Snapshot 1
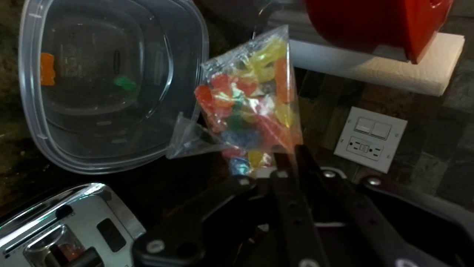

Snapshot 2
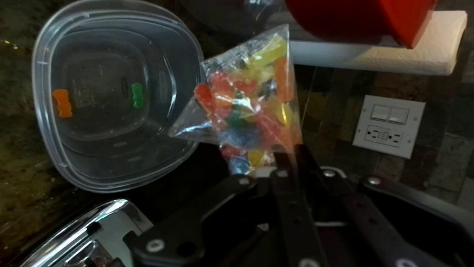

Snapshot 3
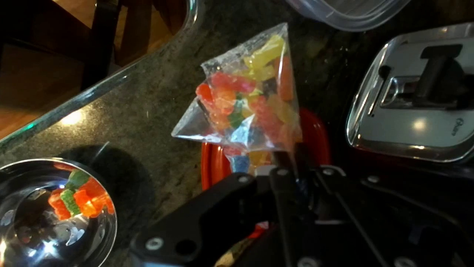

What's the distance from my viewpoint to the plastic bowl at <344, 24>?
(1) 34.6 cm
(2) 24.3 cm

2

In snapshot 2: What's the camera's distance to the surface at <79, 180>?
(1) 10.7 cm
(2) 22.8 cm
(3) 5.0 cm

2

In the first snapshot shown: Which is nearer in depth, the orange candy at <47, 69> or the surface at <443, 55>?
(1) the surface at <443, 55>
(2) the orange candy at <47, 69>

2

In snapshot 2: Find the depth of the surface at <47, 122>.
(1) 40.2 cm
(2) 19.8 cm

2

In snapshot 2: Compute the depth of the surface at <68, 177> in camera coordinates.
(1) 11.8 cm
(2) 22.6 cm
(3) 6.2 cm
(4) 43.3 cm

2

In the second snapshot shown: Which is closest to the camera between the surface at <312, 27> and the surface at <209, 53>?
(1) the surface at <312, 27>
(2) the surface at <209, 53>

1

